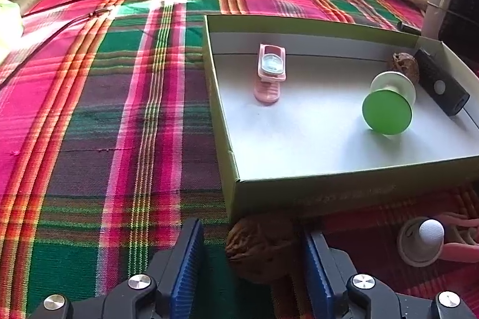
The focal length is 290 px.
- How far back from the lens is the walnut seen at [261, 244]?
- ~107 millimetres
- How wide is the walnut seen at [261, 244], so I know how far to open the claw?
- ~29 millimetres
